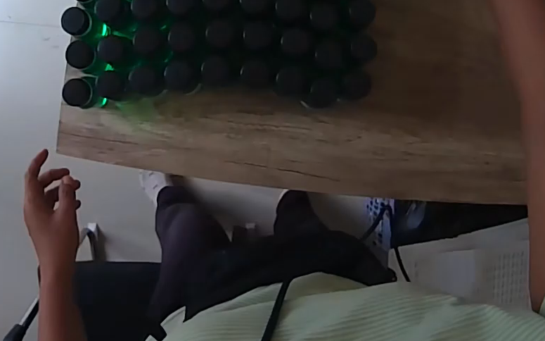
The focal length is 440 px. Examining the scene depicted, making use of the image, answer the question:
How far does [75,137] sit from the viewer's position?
53.3 cm

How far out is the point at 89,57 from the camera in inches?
17.92

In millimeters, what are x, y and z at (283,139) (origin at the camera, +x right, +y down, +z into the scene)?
(14, -40, 559)

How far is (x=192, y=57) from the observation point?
45.0cm

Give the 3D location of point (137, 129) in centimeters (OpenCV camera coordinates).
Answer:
(-17.4, -5.0, 54.2)

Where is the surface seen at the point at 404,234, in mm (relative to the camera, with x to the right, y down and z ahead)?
(337, 172, 1074)

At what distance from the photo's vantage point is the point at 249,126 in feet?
1.831

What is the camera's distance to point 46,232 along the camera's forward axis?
0.429 meters

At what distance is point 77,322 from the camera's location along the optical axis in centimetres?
41.6

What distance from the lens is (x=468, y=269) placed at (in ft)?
3.318

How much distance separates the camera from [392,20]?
552 mm

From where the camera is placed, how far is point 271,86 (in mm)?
466
